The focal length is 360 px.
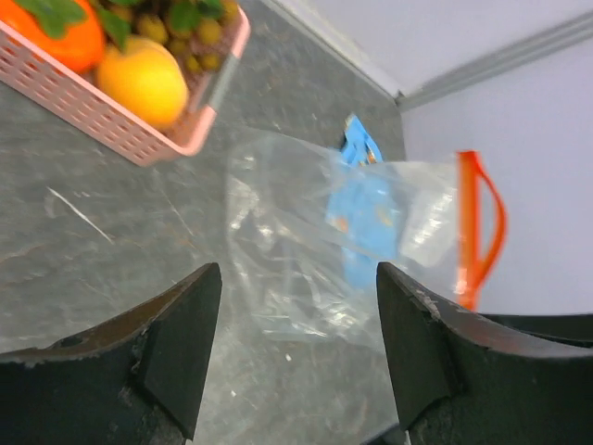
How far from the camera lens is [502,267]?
30.57 inches

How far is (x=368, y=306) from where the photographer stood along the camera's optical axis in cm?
64.9

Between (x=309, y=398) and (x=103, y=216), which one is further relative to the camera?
(x=309, y=398)

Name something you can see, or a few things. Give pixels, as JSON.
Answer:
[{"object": "red zipper", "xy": [468, 232]}]

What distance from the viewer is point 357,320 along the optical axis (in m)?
0.630

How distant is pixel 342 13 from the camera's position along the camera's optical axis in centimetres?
68.5

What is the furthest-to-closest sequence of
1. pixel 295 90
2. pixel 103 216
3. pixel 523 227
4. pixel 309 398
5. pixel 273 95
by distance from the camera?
pixel 523 227 > pixel 295 90 > pixel 273 95 > pixel 309 398 > pixel 103 216

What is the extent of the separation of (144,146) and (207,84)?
0.323ft

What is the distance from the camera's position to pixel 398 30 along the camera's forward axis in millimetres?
736

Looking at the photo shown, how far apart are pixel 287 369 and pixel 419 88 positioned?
2.568 feet

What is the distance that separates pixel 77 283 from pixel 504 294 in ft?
2.568

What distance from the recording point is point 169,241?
38.8 centimetres

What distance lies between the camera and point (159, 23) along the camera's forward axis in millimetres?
343

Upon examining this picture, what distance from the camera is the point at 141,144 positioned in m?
0.330

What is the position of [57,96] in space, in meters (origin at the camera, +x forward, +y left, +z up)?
(0.295, 0.202, 0.103)

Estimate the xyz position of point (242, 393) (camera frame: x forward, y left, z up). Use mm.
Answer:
(426, 71, -203)

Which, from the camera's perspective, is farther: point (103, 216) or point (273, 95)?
point (273, 95)

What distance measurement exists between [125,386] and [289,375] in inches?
17.99
